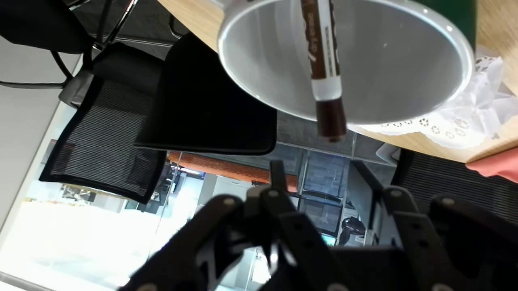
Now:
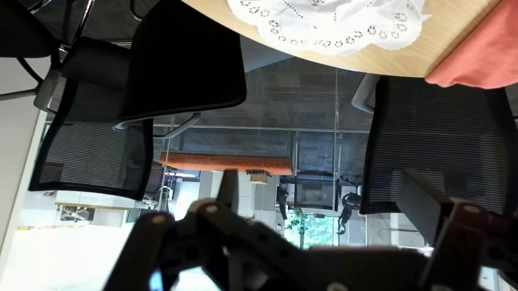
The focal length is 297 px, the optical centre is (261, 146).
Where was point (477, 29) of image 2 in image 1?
out of view
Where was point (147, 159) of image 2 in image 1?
[158, 164]
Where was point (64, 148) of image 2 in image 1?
[80, 143]
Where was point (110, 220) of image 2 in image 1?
[110, 206]
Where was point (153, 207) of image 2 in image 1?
[153, 197]
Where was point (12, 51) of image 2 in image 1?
[48, 45]
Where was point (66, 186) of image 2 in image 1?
[76, 180]
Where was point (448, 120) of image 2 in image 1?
[473, 188]
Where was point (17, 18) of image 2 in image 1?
[58, 16]
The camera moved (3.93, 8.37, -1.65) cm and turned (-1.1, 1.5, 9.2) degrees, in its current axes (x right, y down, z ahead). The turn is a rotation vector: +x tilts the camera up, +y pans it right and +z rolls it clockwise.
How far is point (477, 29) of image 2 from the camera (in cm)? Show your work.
Same point in image 1: out of view, so can't triangulate
Depth ≈ 37.5 cm
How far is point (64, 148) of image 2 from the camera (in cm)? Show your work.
Same point in image 1: (80, 143)
Lens distortion: small
Without the rotation = (80, 143) rotated by (1.1, -1.5, -9.2) degrees = (71, 167)
Shift in y = 167 − 148 = 19 px
Pixels from centre = 167 − 146 = 21 px
Depth = (focal length × move down − pixels from centre × move ahead) / shift = (297 × 8.37 − 21 × (-1.65)) / 19 = (2485.89 − (-34.65)) / 19 = 2520.54 / 19 = 132.7 cm
